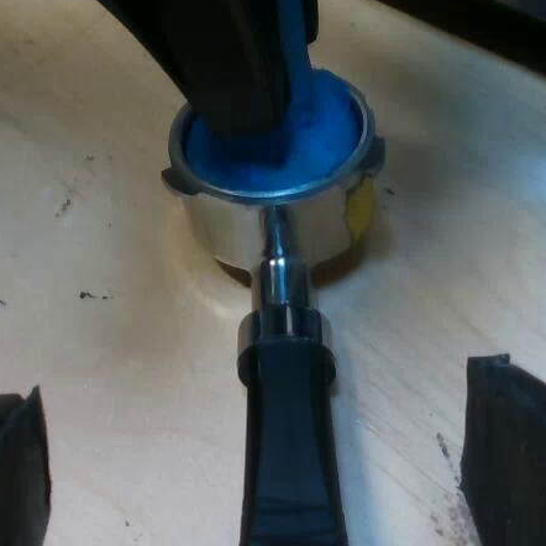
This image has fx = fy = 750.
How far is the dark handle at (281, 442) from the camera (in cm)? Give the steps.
Actual span ≈ 2.0 cm
Endpoints: (248, 442), (333, 442)
Span in the image = 333 - 248 = 85 px
Distance from the camera = focal length · actual span / span in the image = 750 · 2.0 / 85 = 17.6 cm
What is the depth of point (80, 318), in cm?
22.8
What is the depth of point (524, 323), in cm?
22.0
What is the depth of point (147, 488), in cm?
19.6
